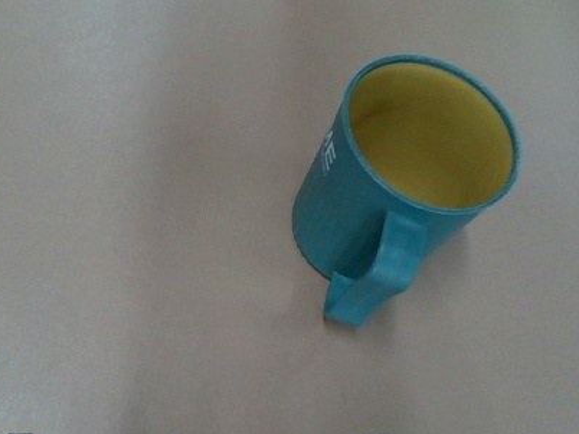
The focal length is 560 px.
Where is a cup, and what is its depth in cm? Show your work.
Location: (416, 155)
Edges: (304, 254), (481, 85)
Size in the image = √((481 - 304)² + (254 - 85)²) = 245 px
Real size ≈ 11.5 cm
Distance = focal length × real size / size in the image = 560 × 11.5 / 245 = 26.3 cm
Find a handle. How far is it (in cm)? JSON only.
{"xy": [353, 299], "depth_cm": 24.9}
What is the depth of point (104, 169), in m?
0.30
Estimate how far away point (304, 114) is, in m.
0.35
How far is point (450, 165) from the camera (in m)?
0.27
